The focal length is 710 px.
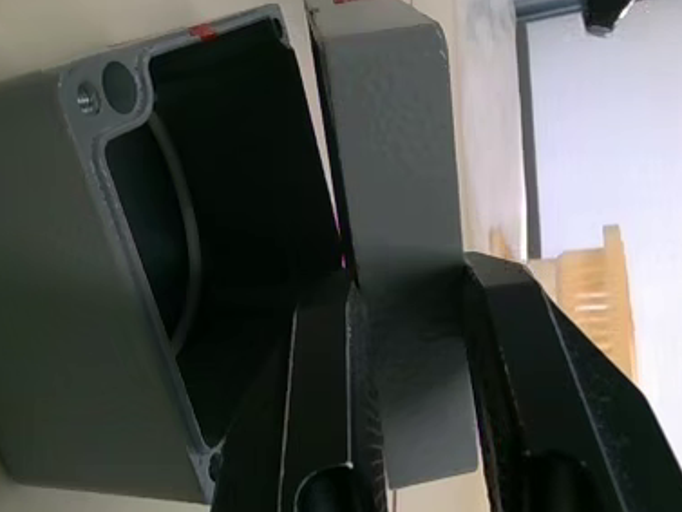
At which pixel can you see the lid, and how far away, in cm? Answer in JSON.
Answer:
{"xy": [375, 118], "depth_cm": 9.0}

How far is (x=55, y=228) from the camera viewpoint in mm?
97

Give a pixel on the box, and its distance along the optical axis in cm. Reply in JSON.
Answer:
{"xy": [24, 263], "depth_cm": 10.1}

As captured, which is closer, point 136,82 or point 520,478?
point 520,478

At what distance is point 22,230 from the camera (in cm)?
9.8

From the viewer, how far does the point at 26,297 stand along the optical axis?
0.103 m

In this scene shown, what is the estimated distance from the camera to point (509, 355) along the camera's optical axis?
2.88 inches

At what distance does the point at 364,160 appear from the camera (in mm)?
91

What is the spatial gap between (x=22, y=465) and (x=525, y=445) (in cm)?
9.0

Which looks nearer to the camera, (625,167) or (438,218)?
(438,218)

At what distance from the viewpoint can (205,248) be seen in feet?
0.530

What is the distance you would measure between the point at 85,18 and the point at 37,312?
79 mm

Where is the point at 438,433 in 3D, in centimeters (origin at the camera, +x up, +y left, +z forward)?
(-2.6, -1.4, 10.5)

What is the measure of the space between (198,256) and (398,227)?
79mm

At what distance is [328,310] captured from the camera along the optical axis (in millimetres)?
90

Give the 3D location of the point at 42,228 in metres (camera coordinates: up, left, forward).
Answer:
(0.004, 0.041, 0.097)

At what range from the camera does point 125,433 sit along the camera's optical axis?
0.107 m

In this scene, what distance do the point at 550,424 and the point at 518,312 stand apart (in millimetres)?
18

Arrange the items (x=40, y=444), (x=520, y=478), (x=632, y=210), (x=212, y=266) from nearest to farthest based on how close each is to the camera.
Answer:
1. (x=520, y=478)
2. (x=40, y=444)
3. (x=212, y=266)
4. (x=632, y=210)
